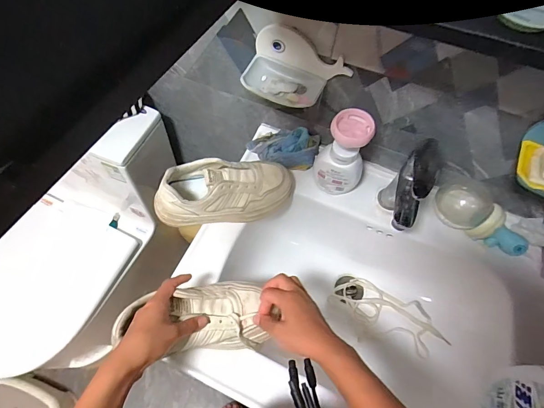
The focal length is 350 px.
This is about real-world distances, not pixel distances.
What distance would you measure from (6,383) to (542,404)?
4.137 ft

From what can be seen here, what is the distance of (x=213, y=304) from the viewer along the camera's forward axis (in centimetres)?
49.1

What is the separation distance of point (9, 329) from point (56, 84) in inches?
33.64

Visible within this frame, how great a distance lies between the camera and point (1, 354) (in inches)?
30.86

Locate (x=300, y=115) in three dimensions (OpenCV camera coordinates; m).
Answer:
(0.053, -0.169, 0.668)

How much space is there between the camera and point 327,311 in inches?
26.86

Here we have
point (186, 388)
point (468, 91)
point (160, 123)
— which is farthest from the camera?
point (186, 388)

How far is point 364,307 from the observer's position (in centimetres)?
69.7

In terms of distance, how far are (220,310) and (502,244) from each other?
478mm

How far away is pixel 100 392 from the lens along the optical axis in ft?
1.105

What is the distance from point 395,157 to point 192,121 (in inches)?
17.98

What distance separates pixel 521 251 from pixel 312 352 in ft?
1.353

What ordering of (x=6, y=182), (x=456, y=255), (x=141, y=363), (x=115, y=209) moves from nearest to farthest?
(x=6, y=182) < (x=141, y=363) < (x=456, y=255) < (x=115, y=209)

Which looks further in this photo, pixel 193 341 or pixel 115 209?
pixel 115 209

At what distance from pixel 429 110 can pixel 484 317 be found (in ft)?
1.134

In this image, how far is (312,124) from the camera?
2.177ft

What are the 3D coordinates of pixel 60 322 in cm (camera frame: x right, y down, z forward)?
(-51.4, 28.7, 81.3)

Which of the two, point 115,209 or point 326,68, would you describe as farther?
point 115,209

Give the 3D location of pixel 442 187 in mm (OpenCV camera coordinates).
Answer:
(294, -28, 624)

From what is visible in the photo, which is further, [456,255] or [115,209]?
[115,209]

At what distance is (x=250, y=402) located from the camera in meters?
0.489

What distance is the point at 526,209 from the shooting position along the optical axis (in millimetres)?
619

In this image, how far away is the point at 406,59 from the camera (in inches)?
19.37
